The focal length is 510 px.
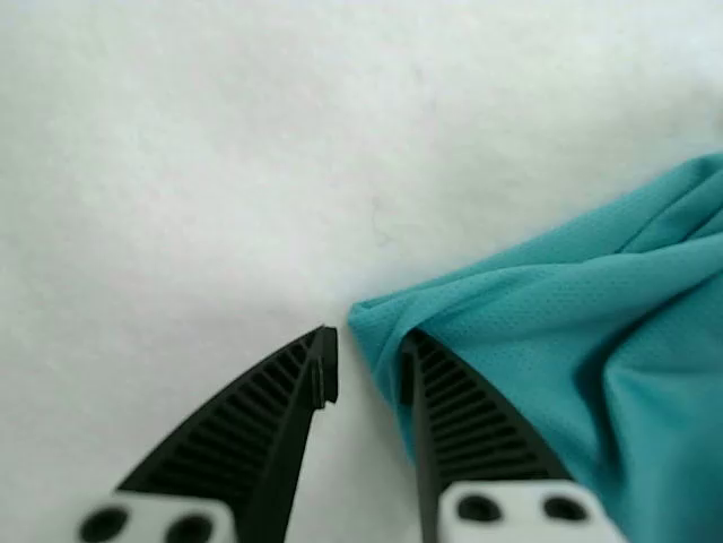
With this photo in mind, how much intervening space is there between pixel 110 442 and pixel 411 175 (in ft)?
0.375

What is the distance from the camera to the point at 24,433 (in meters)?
0.148

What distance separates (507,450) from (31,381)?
0.132 metres

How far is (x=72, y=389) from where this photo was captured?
146 mm

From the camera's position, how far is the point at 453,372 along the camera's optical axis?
110 millimetres

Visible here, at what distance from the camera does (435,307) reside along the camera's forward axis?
5.09 inches

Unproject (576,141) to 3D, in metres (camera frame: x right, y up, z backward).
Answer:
(0.055, 0.033, -0.131)

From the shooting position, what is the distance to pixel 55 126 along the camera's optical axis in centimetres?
13.4

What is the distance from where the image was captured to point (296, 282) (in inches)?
5.47

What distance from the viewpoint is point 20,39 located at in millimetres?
131

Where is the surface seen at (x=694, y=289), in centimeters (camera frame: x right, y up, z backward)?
(8.2, -0.4, -12.6)

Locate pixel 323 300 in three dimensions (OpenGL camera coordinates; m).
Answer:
(-0.010, -0.008, -0.139)

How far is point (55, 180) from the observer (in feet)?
0.447

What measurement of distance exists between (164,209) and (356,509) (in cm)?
10.0

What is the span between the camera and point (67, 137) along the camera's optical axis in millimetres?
135

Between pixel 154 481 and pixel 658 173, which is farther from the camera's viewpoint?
pixel 658 173

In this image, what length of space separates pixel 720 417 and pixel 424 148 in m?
0.104

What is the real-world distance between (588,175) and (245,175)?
8.9 cm

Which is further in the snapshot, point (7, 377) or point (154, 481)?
point (7, 377)

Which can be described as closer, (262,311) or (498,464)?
(498,464)

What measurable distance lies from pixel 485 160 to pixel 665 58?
0.170 feet
